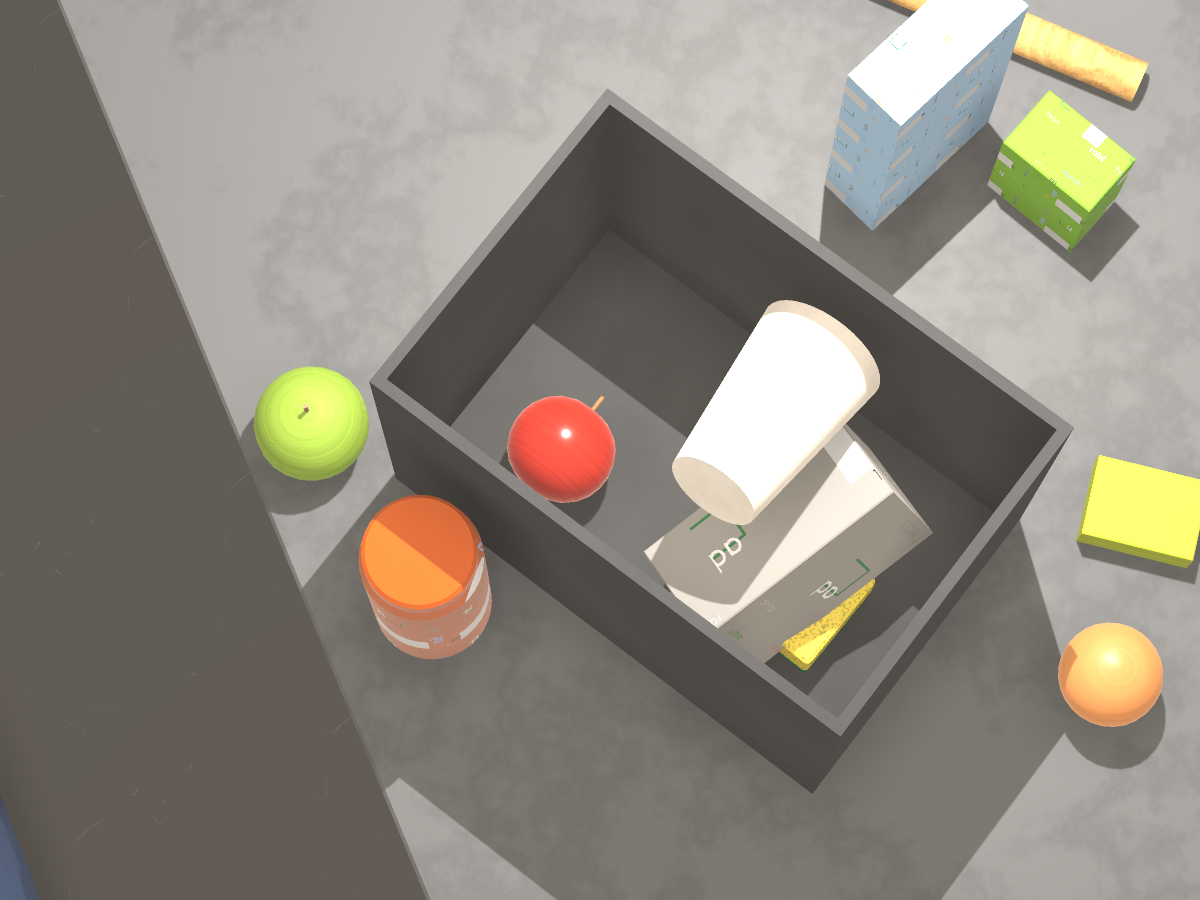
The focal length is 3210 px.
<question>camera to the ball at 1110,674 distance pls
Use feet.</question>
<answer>Approximately 5.8 ft.</answer>
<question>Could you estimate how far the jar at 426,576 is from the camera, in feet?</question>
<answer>Maybe 5.6 ft.</answer>
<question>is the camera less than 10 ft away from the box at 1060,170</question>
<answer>Yes.</answer>
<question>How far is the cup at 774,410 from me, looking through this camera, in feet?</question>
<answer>Estimated at 5.5 ft.</answer>
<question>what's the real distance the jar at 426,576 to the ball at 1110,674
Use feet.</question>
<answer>Just about 1.3 ft.</answer>
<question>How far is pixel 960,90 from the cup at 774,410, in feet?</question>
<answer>Best guess: 0.7 ft.</answer>
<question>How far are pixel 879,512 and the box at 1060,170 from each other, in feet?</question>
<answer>Somewhere around 0.8 ft.</answer>
